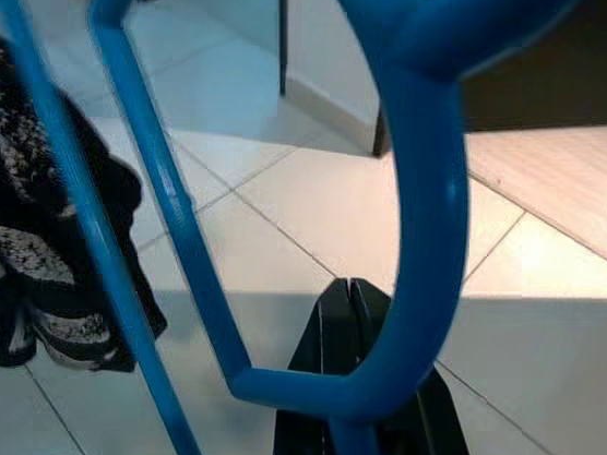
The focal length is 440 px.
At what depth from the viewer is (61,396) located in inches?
30.34

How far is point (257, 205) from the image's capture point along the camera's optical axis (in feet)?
3.373

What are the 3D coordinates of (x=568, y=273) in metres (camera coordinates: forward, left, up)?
(0.949, -0.578, -0.100)

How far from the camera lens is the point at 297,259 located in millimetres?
947

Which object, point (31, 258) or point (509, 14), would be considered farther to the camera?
point (31, 258)

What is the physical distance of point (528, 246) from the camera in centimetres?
98.9

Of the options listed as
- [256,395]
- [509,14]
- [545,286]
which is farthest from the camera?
[545,286]

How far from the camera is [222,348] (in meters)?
0.106

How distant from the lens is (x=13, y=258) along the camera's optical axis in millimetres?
293

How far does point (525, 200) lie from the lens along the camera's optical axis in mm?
1066

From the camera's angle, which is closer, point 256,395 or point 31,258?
point 256,395

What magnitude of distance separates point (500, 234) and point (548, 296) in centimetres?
16.7

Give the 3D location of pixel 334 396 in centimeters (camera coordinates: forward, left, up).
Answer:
(6.5, -0.5, -2.5)

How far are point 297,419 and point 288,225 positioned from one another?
3.044 ft

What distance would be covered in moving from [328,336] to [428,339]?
0.078 feet

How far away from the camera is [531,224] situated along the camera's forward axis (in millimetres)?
1017

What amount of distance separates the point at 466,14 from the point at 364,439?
0.191 ft

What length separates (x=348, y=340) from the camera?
3.21 inches

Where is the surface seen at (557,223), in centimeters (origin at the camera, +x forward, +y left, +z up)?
(103.0, -60.0, 1.0)

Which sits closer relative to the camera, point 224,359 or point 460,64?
point 460,64

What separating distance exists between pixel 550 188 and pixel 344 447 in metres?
1.194

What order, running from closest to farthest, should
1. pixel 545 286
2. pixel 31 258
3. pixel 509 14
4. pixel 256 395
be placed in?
pixel 509 14 < pixel 256 395 < pixel 31 258 < pixel 545 286

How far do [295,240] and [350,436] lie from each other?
0.913m
